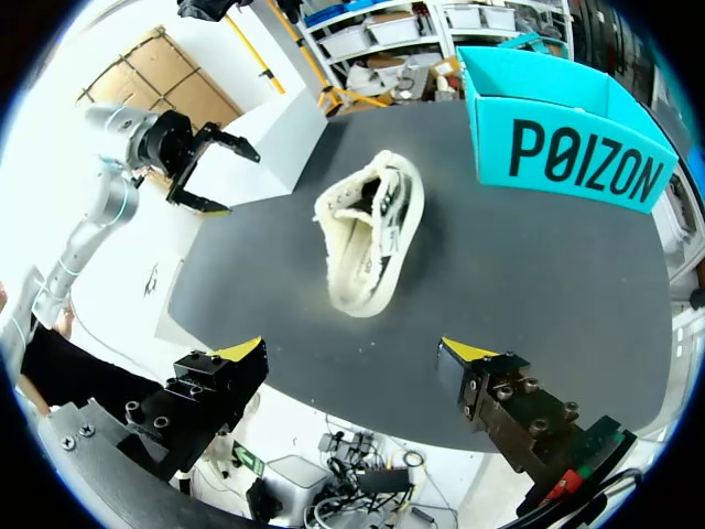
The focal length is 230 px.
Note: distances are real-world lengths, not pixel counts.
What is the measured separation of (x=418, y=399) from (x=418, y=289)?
13.9cm

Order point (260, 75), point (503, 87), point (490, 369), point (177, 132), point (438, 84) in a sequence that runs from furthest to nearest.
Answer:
point (438, 84)
point (260, 75)
point (503, 87)
point (177, 132)
point (490, 369)

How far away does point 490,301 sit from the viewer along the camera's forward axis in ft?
0.81

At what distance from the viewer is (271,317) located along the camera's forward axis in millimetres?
364

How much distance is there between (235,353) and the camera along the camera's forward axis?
0.276 ft

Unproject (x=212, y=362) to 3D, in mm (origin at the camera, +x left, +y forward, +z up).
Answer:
(52, 68, -37)

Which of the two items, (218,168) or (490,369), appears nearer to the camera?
(490,369)

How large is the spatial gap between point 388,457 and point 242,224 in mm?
966

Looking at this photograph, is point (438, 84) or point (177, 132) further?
point (438, 84)

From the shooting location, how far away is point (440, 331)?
0.846ft

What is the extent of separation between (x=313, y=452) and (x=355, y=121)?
4.257 ft

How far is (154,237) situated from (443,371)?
1.58m

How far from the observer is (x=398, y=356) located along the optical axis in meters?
0.26

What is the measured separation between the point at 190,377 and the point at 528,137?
37.2cm

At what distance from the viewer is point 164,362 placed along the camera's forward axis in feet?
3.62

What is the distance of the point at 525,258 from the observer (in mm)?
245

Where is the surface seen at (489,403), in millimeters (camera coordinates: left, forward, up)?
(-46, 58, -48)

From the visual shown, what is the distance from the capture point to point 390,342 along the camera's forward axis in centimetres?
27.6

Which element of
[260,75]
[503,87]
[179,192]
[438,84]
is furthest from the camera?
[438,84]

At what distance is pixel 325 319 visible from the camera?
0.33m

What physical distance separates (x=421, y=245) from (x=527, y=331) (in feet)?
0.61

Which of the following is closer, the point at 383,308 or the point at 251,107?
the point at 383,308

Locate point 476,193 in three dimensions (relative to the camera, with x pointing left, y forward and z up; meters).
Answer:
(-0.189, 0.315, 0.106)
